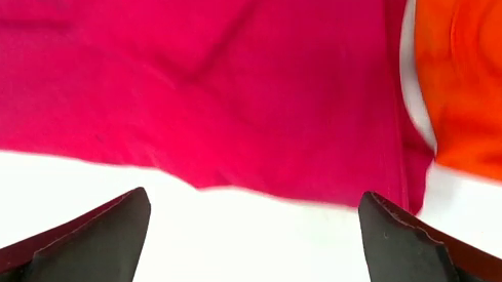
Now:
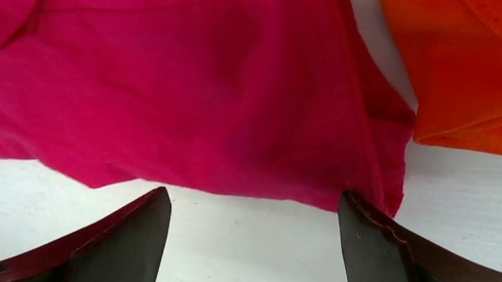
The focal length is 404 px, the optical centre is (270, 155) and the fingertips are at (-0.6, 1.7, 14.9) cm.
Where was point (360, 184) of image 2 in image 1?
[393, 195]
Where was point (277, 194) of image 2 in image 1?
[338, 202]
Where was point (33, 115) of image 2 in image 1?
[170, 133]
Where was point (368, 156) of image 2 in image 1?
[402, 177]
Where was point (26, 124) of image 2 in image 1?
[161, 140]
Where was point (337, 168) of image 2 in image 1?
[381, 185]
